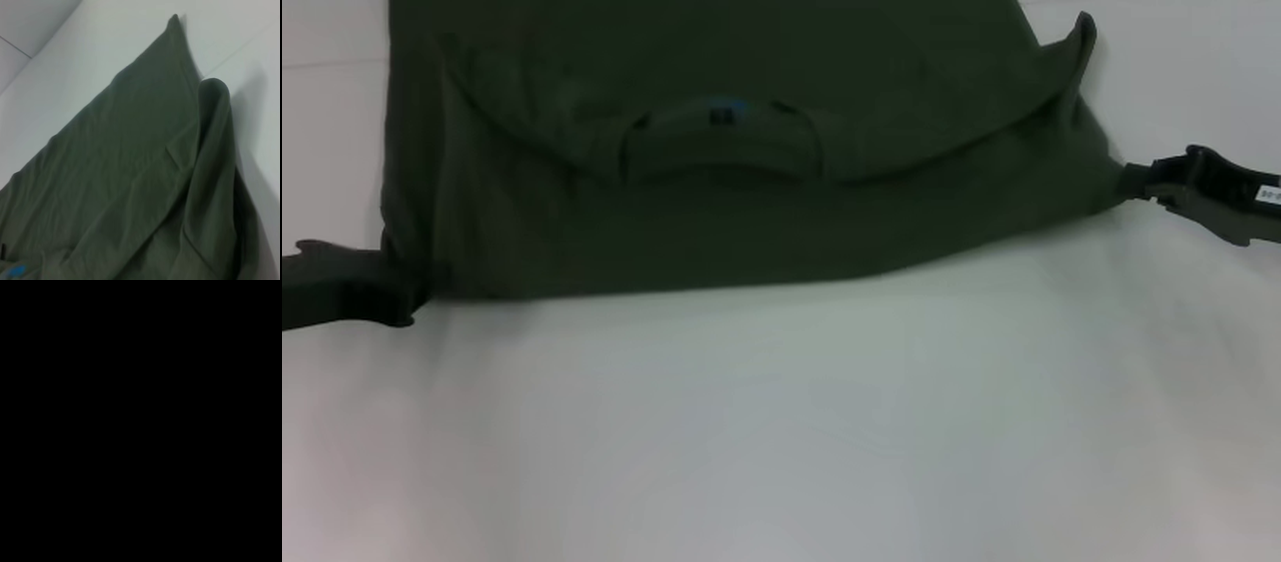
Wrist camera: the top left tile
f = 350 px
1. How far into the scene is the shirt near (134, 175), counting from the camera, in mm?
373 millimetres
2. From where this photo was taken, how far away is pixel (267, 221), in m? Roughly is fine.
0.24 metres
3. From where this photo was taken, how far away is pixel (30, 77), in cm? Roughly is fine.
93 centimetres
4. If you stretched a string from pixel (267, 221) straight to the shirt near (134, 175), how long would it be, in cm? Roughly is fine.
16 centimetres
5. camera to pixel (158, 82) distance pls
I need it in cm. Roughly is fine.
43 centimetres
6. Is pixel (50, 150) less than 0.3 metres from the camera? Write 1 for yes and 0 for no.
0
